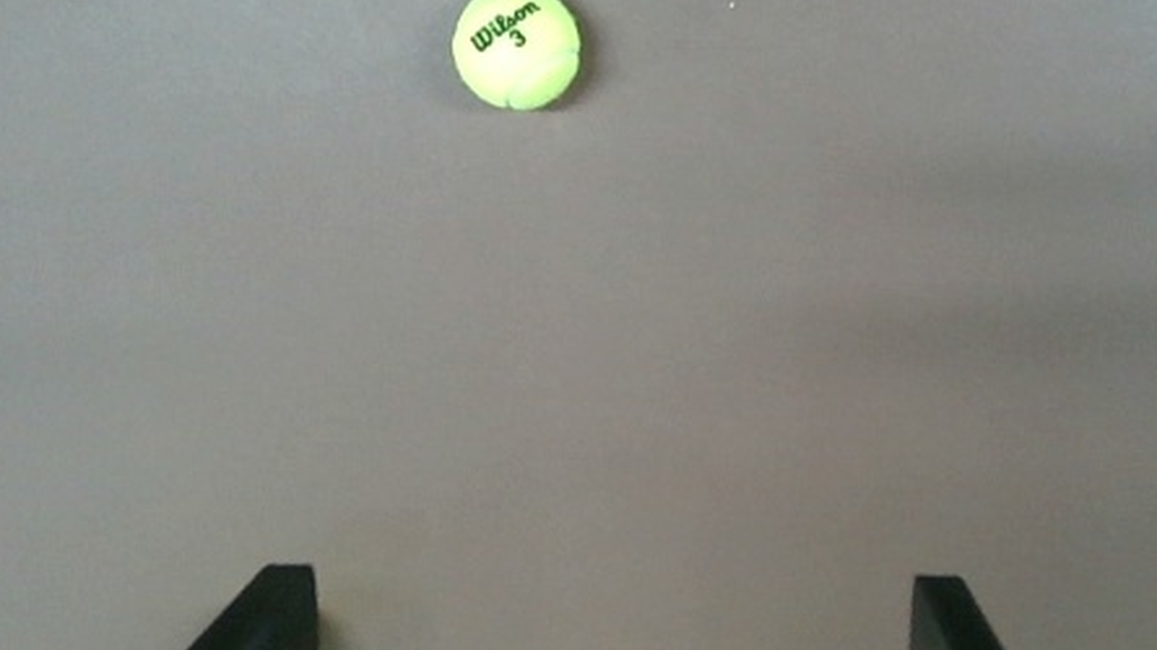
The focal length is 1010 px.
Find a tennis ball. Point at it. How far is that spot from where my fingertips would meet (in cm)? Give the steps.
Where the fingertips would meet: at (615, 631), depth ≈ 16.4 cm
Tennis ball: at (518, 32), depth ≈ 53.3 cm
Forward = object depth − fingertip depth = 53.3 − 16.4 = 36.9 cm
Right of the fingertips ≈ -7.4 cm
Down from the fingertips ≈ -17.8 cm
Total distance = √(forward² + right² + down²) = √(36.9² + (-7.4)² + (-17.8)²) = 41.6 cm
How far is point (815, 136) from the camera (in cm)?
59.7
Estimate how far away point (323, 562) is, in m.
0.653
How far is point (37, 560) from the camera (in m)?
0.657
